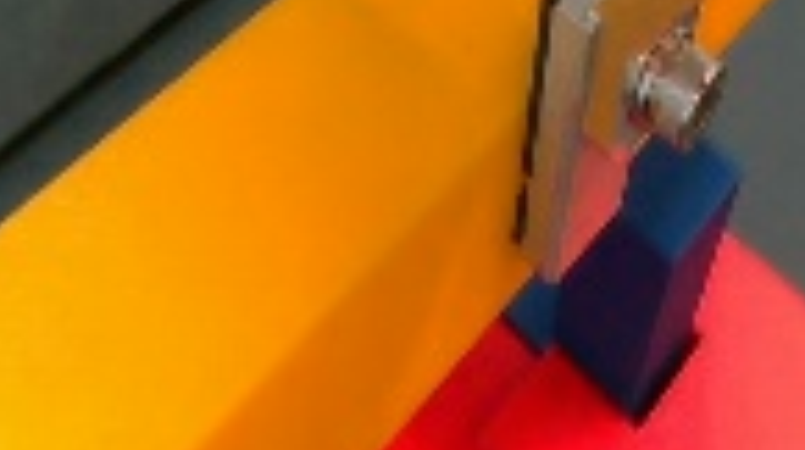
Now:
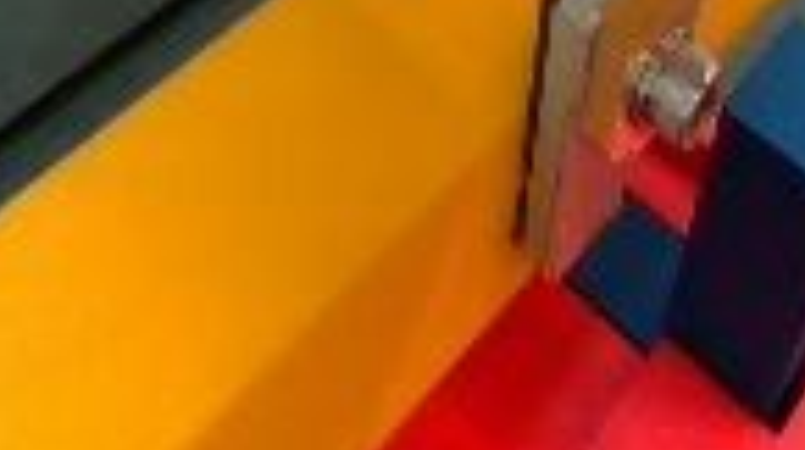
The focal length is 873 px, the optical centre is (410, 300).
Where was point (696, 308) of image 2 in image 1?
[573, 323]
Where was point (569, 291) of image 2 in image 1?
hidden
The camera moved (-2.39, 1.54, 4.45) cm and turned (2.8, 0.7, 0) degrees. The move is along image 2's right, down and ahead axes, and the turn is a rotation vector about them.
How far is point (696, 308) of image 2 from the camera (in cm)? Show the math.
In image 1: (573, 323)
Lens distortion: small
With the camera's turn undone = (573, 323) rotated by (-2.8, -0.7, 0) degrees = (562, 366)
Parallax in x = 562 - 696 = -134 px
Pixels from centre = 562 - 410 = 152 px
Depth = (focal length * move right - pixels from centre * move ahead) / parallax = (873 * (-2.39) - 152 * 4.45) / (-134) = (-2086.47 - 676.4) / (-134) = -2762.87 / (-134) = 20.6 cm
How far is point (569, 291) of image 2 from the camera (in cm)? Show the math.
In image 1: hidden, so can't triangulate
Estimated depth ~ 23.3 cm
